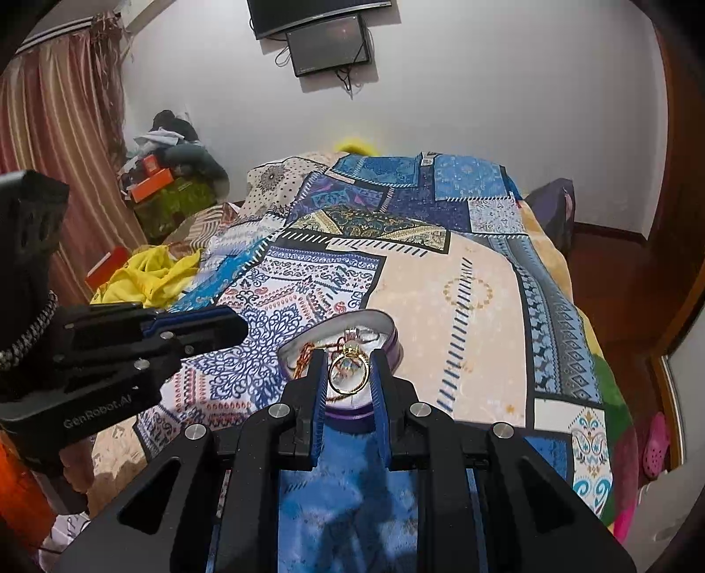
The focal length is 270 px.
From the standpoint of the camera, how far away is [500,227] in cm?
49.3

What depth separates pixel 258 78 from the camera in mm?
1143

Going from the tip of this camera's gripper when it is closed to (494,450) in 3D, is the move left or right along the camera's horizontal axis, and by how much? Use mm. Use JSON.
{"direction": "right", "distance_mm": 40}

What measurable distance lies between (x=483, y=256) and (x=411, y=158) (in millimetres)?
604

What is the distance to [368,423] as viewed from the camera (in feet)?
0.56

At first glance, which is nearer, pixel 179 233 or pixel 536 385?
pixel 536 385

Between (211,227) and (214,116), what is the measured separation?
954mm

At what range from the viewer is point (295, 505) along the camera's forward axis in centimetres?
13.9

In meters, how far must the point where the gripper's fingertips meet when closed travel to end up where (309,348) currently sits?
0.10

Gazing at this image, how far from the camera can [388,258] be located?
0.33 meters

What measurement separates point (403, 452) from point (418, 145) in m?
1.48

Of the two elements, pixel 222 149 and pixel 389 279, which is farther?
pixel 222 149

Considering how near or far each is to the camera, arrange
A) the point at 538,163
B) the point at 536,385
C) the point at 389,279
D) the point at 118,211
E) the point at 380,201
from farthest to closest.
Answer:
the point at 118,211 → the point at 538,163 → the point at 380,201 → the point at 389,279 → the point at 536,385

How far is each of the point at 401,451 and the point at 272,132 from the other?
1701 mm

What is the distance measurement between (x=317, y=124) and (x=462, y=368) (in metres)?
1.50

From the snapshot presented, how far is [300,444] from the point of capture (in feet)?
0.22

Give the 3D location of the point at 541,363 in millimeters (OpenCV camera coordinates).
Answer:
(164, 59, 176)

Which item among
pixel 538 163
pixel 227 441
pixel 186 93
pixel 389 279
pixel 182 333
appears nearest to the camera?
pixel 227 441

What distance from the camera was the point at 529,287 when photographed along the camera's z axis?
0.832 feet

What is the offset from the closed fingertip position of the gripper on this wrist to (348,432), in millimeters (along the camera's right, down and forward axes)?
(2, 65, 50)

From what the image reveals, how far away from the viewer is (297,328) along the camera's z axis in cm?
28.6

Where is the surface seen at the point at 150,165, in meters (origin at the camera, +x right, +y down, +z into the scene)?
(-1.142, -0.741, 1.177)

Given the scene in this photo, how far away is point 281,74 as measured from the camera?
3.651 feet

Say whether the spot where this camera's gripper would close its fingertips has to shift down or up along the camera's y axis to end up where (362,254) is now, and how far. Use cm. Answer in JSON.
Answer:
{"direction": "up", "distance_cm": 8.4}

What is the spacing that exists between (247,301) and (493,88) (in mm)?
1443

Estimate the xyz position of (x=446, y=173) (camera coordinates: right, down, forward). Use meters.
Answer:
(0.277, -0.318, 0.647)

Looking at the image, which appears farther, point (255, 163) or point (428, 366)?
point (255, 163)
